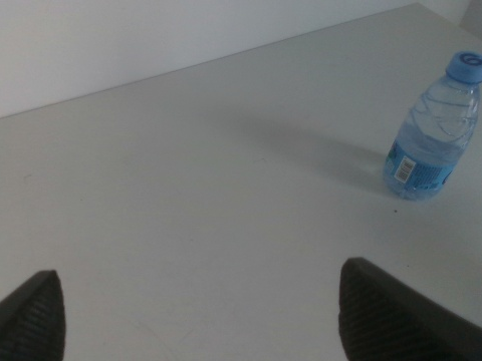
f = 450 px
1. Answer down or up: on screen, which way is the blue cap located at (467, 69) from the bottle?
up
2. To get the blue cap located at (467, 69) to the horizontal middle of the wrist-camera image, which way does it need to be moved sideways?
left
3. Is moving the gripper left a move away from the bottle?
Yep.
